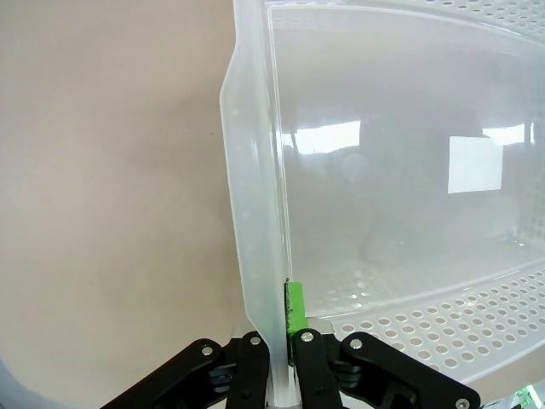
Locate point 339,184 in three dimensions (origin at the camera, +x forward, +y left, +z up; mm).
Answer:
(184, -41, 15)

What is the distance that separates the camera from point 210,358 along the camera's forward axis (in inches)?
3.67

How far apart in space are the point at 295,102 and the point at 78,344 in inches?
11.70

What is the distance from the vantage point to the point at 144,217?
203mm

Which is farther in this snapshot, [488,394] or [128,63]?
[488,394]

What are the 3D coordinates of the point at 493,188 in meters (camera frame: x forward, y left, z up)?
(0.180, -0.158, 0.014)

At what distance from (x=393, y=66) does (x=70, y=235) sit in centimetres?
26.2

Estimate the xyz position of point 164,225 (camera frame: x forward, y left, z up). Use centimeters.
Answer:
(20.4, 7.4, -1.1)

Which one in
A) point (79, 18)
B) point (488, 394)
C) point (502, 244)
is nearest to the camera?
point (79, 18)

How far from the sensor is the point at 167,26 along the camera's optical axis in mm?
166

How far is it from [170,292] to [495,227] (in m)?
0.25

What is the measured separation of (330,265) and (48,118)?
0.779ft

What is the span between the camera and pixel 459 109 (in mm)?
163

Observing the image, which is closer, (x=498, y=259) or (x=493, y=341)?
(x=493, y=341)

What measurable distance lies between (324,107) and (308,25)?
50 mm

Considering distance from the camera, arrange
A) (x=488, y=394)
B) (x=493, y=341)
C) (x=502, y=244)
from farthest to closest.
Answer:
(x=488, y=394)
(x=502, y=244)
(x=493, y=341)

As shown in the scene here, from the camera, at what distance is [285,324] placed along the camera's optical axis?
0.343 feet

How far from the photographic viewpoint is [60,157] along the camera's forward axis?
195mm

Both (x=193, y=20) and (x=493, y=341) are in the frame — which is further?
(x=193, y=20)

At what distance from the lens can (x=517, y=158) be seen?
0.17 meters

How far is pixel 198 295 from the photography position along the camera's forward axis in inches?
8.55

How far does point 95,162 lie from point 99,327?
5.94 inches

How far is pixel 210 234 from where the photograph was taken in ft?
0.67
